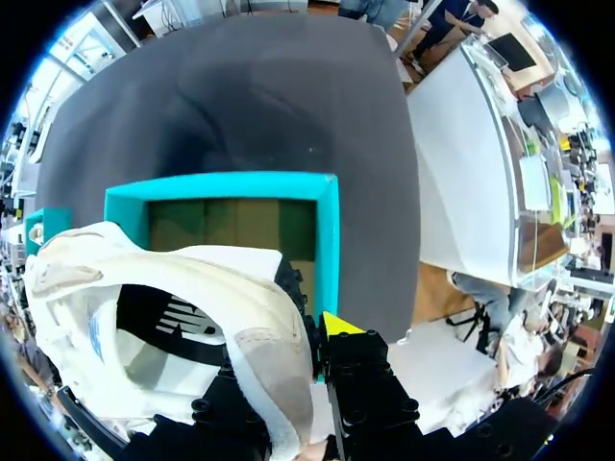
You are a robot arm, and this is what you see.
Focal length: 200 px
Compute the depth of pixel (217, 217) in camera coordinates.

35.8 cm

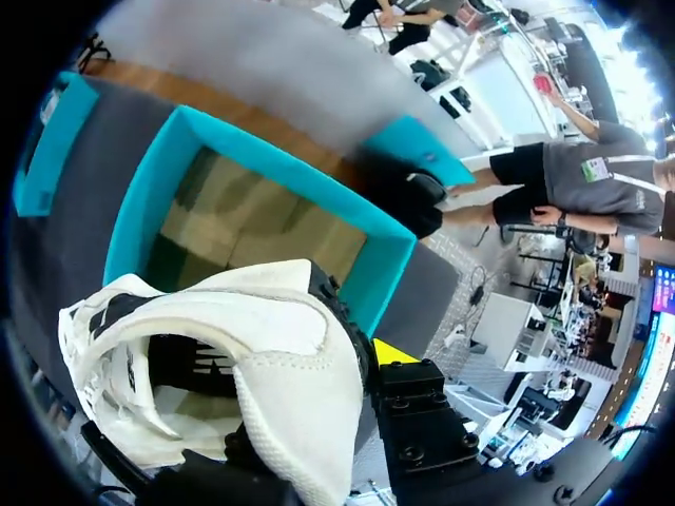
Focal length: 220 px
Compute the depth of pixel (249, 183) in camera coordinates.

32.2 cm

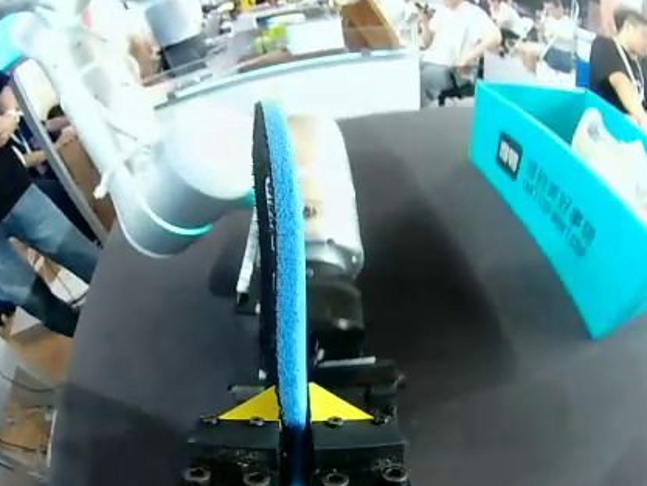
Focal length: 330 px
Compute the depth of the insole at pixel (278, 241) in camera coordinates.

8.4 cm

